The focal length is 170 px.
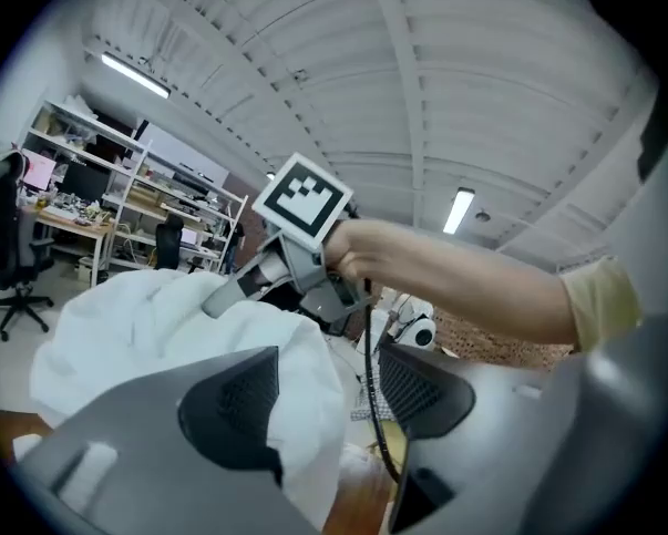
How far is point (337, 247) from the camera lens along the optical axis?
0.211 meters

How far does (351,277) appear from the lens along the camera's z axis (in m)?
0.219

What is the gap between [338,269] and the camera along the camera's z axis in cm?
21.9

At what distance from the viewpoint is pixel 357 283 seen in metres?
0.222

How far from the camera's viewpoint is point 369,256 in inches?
8.49

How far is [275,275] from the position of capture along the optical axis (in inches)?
8.15

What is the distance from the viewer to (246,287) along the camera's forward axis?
0.673 ft
